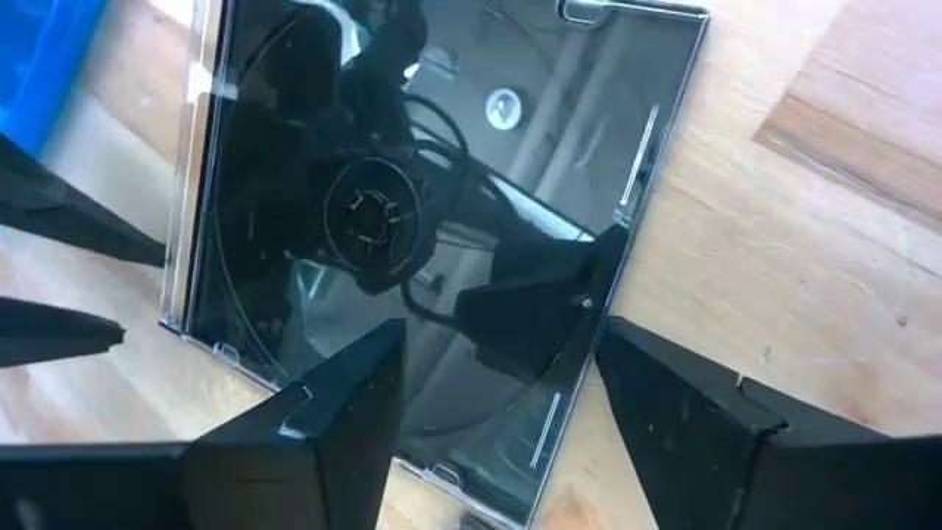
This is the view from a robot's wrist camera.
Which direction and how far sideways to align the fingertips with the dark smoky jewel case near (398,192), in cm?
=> 2.9 centimetres to the left.
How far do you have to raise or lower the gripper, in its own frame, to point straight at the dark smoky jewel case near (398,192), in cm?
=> 3.0 centimetres up.
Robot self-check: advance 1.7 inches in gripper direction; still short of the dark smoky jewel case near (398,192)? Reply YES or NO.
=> NO.
